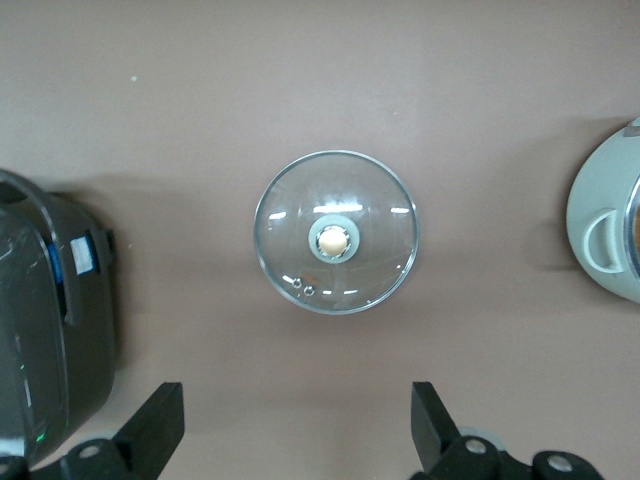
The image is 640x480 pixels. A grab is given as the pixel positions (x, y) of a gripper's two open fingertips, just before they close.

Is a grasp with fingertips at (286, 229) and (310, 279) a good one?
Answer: No

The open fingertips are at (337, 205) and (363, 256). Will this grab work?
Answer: No

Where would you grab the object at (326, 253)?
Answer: [[303, 230], [364, 246]]

